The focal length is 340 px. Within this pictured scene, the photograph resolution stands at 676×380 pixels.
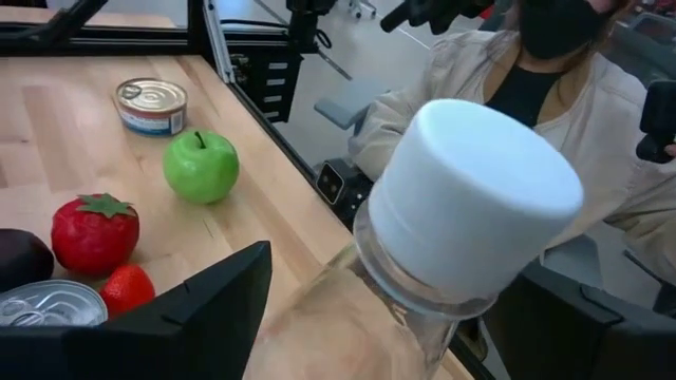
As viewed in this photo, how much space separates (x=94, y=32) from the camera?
1.860 ft

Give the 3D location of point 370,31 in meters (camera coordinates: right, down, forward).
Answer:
(0.265, -1.463, 3.076)

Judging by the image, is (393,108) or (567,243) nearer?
(393,108)

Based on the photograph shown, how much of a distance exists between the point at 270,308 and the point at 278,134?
0.29 m

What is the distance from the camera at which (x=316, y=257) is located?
392 mm

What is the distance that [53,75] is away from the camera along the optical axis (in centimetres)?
48.8

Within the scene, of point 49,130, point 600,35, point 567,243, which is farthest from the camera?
point 567,243

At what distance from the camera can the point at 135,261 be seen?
1.070 feet

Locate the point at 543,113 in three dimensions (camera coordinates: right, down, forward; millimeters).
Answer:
(307, -121, 514)

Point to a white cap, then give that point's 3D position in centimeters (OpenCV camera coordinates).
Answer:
(476, 201), at (2.1, 0.1, 5.4)

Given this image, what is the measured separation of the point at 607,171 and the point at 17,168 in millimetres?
743

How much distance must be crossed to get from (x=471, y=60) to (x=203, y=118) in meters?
0.44

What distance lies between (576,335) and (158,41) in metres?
0.73

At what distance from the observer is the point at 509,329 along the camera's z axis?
8.6 cm

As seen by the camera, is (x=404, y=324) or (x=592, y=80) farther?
(x=592, y=80)

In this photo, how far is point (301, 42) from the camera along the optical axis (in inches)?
31.69

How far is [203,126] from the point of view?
1.650 feet

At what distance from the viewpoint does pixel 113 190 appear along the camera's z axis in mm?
377
